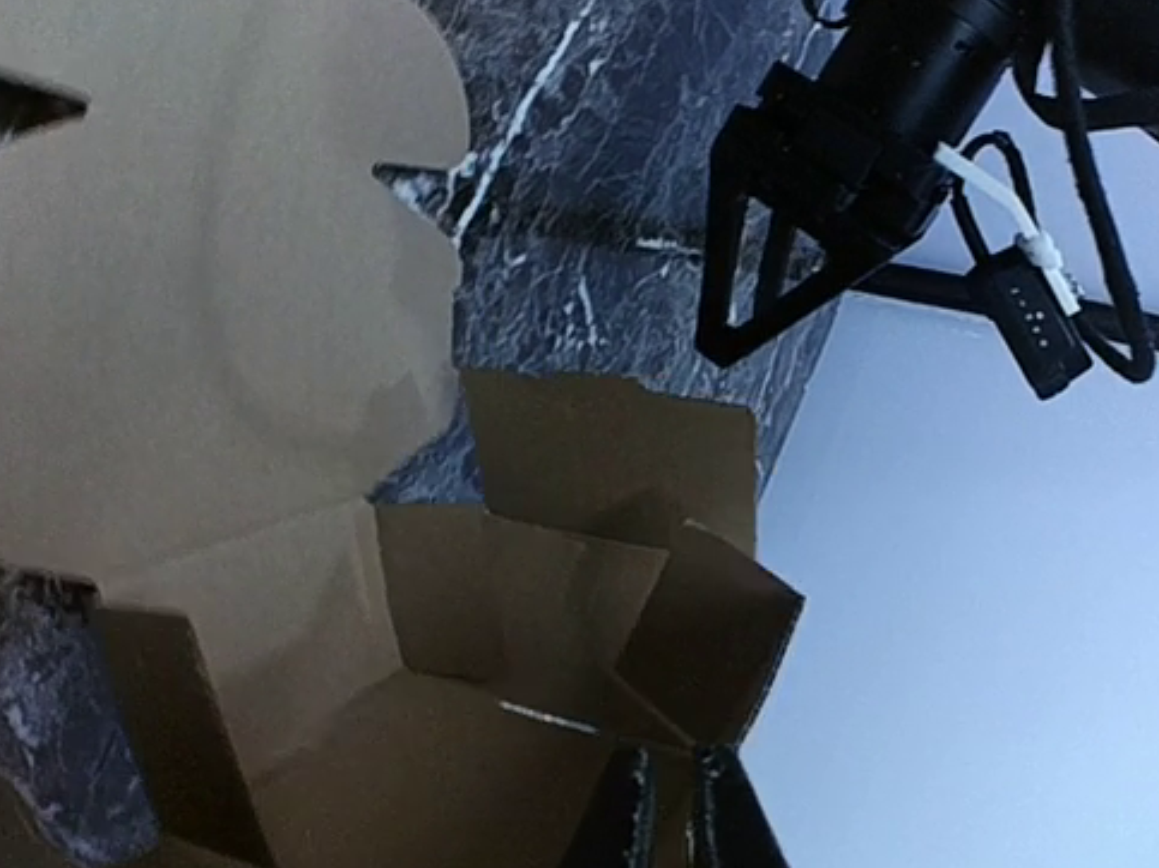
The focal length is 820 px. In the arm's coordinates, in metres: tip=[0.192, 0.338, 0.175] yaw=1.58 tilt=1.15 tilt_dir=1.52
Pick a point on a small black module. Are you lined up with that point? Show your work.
Small black module: pixel (1033, 303)
Going straight down, the gripper lands at: (46, 453)
Gap right in the image ≈ 0.213 m
Gap up in the image ≈ -0.018 m (measured in the arm's xy plane; from this camera angle, the point appears above the landing spot)
Image right, in the arm's axes = (cos(yaw), sin(yaw)) = (cos(1.58), sin(1.58)) = (-0.009, 1.000)
Image up, in the arm's axes = (-sin(yaw), cos(yaw)) = (-1.000, -0.009)
Move = gap right × image right + gap up × image up = 0.213 × (-0.009, 1.000) + (-0.018) × (-1.000, -0.009) = (0.016, 0.213) m
New position = tip + move = (0.192, 0.338) + (0.016, 0.213) = (0.208, 0.551) m
Distance to move = √(0.016² + 0.213²) = 0.214 m
Lined up (within 0.02 m)? 0.214 ≥ 0.02, so no
